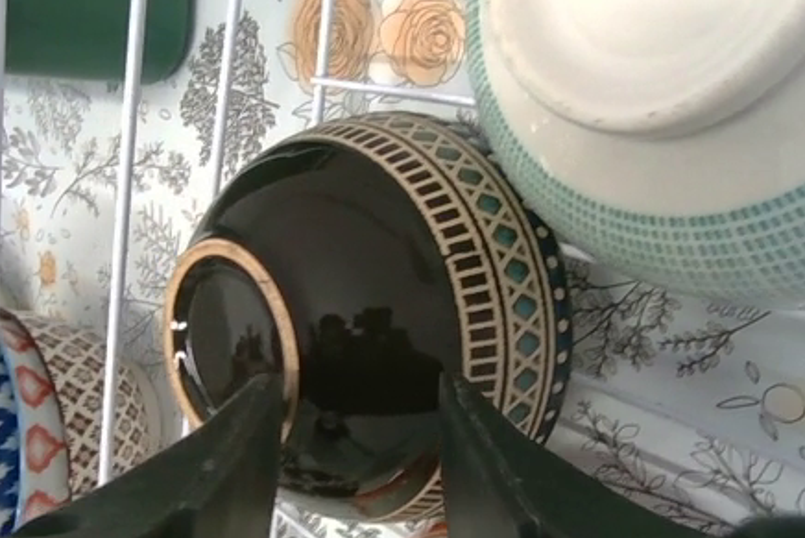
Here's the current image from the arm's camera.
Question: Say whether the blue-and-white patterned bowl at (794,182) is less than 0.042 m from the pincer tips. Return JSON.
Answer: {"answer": false}

